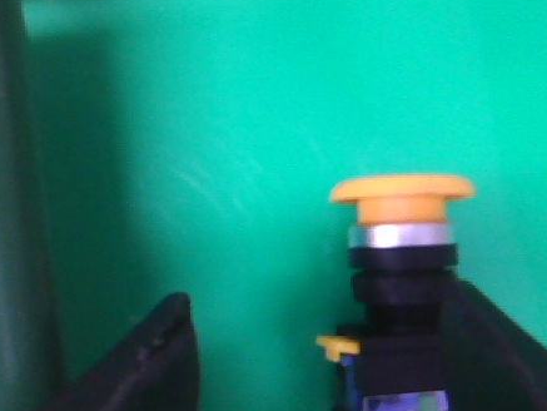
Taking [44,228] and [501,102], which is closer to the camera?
[44,228]

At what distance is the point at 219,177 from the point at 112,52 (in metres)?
0.049

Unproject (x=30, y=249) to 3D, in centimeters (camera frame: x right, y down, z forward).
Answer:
(-4.4, 0.8, 11.7)

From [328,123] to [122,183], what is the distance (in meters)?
0.064

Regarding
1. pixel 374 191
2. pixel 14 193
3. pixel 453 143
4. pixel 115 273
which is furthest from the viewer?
pixel 453 143

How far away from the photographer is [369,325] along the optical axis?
0.157m

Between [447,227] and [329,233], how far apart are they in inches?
1.62

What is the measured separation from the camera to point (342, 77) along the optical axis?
7.58 inches

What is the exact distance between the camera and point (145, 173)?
0.588 feet

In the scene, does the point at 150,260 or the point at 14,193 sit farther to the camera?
the point at 150,260

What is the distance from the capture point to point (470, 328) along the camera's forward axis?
0.097 meters

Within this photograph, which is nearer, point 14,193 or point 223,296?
point 14,193

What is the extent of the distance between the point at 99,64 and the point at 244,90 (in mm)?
43

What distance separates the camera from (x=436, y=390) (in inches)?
5.74

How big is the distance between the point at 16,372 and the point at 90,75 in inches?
3.86

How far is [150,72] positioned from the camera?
0.603 feet

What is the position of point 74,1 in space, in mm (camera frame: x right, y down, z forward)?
(-59, -60, 185)

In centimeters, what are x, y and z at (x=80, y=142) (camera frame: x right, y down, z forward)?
(-5.5, -1.8, 17.9)

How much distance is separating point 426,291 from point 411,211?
1.9 centimetres

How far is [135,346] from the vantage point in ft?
0.310

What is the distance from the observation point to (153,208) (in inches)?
7.01

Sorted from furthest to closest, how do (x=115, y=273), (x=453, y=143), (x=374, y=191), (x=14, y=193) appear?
(x=453, y=143), (x=115, y=273), (x=374, y=191), (x=14, y=193)

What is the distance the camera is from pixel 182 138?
18.2 cm
